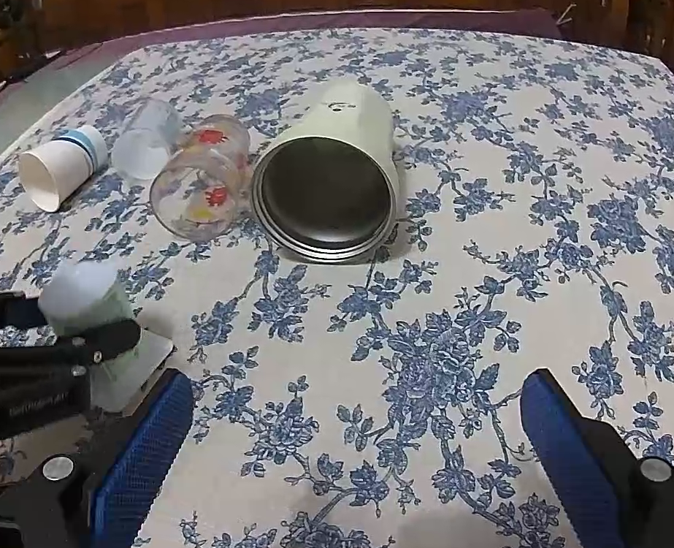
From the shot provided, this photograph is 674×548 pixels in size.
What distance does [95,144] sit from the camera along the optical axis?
0.41 m

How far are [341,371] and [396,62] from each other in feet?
1.46

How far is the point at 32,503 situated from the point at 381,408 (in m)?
0.18

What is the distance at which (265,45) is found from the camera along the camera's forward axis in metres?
0.65

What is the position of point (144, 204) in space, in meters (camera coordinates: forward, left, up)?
(0.377, 0.175, 0.061)

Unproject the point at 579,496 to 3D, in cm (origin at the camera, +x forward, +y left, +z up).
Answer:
(8.0, -5.2, -5.0)

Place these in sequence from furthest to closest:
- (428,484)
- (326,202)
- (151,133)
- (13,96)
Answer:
(13,96)
(151,133)
(326,202)
(428,484)

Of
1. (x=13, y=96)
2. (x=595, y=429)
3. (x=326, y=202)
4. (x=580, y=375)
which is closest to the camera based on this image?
(x=595, y=429)

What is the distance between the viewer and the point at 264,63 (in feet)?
1.93

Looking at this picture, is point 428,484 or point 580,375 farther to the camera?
point 580,375

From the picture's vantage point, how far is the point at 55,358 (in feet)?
0.56

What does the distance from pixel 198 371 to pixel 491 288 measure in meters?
0.18

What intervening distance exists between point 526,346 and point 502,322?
0.02 metres

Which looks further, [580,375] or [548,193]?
[548,193]

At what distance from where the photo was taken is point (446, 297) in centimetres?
26.6

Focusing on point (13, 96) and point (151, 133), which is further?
point (13, 96)

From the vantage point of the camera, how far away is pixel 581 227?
29.1cm

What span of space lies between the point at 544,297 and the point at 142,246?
0.30 meters

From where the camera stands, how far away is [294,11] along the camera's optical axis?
125.4 cm

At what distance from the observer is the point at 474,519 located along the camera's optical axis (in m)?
0.17

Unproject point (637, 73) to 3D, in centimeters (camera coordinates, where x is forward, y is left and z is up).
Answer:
(48.5, -42.4, 28.1)

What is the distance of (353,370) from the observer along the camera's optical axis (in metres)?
0.24

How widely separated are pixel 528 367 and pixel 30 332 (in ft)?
1.12
